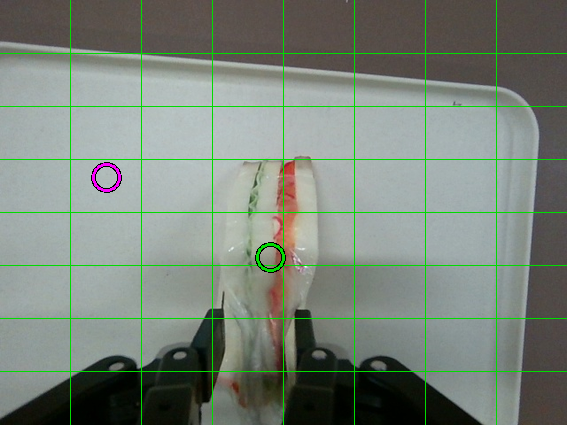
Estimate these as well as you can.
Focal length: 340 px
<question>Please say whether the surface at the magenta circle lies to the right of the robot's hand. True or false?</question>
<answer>False.</answer>
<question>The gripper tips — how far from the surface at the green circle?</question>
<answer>~1.3 in.</answer>
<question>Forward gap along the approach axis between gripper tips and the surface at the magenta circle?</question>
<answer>~2.8 in.</answer>
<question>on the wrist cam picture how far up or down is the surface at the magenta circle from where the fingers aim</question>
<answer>2.7 in up.</answer>
